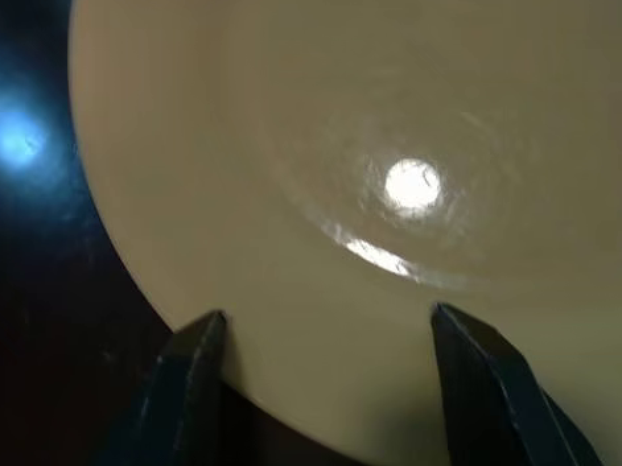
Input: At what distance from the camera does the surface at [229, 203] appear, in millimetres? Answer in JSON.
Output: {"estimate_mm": 122}
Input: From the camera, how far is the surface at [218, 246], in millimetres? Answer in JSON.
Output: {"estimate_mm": 117}
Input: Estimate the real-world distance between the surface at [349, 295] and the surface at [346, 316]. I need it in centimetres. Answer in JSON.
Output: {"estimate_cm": 0.5}
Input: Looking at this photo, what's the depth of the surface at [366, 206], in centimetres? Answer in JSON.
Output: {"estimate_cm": 12.0}
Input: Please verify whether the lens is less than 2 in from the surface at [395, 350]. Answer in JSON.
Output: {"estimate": false}
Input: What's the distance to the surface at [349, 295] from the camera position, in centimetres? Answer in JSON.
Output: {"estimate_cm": 11.3}
